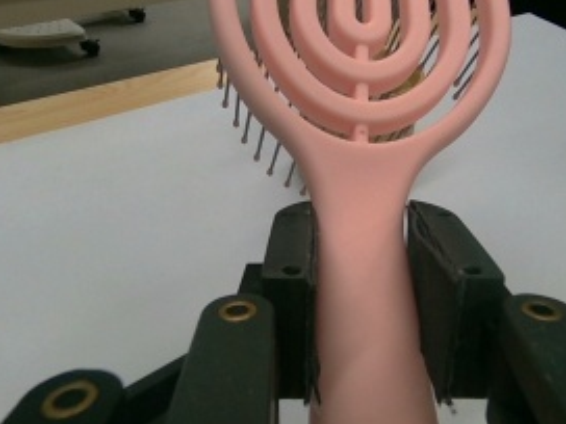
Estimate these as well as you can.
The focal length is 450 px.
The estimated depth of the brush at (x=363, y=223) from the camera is 3.3 inches.
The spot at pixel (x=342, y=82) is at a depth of 3.5 inches.
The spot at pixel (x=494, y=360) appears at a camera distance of 2.6 inches.
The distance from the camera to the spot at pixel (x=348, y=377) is 3.0 inches.
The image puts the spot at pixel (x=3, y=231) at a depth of 11.6 inches.
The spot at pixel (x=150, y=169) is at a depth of 13.3 inches.
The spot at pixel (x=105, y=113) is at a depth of 16.7 inches.
